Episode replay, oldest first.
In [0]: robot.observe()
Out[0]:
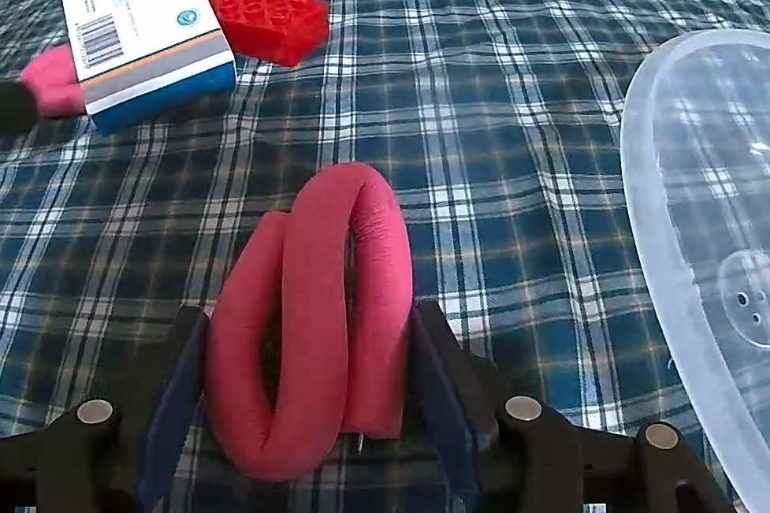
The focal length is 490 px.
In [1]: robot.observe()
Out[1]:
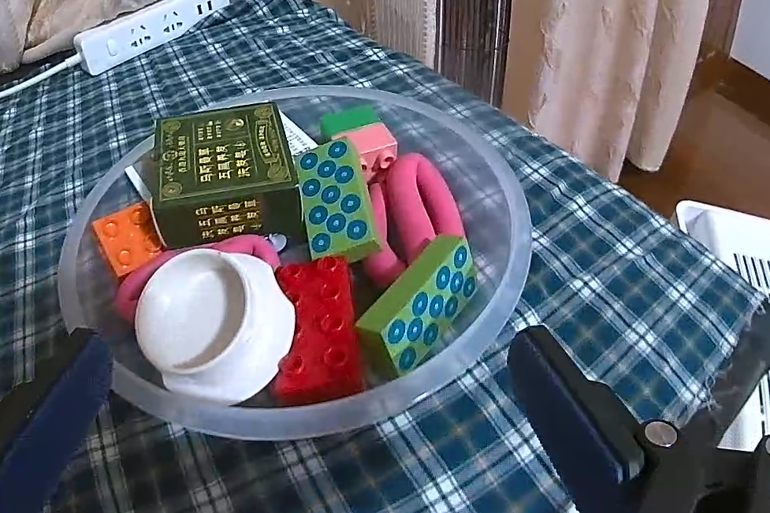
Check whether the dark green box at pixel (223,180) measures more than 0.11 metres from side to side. no
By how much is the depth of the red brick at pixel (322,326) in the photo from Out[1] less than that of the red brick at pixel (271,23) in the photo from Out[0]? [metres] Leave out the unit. 0.028
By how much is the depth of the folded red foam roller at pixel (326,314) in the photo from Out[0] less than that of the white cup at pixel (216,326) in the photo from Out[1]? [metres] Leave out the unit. 0.067
